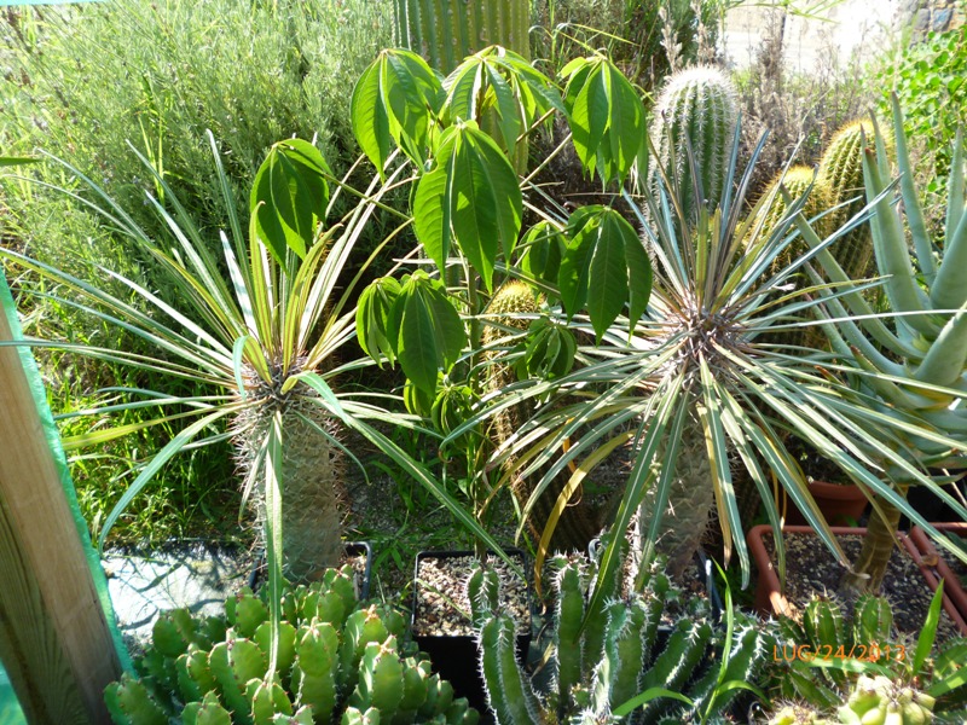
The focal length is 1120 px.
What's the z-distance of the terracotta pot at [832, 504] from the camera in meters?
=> Close to 1.73 metres.
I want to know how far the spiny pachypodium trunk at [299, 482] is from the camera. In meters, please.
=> Estimated at 1.39 metres.
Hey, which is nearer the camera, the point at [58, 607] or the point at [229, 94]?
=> The point at [58, 607] is the nearer one.
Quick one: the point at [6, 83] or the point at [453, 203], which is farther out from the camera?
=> It would be the point at [6, 83].
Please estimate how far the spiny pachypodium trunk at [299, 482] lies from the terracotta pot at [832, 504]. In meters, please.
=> ~0.84 metres
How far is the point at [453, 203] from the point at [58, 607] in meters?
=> Looks like 0.62 metres.
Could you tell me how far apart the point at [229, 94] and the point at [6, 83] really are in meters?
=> Roughly 0.49 metres.
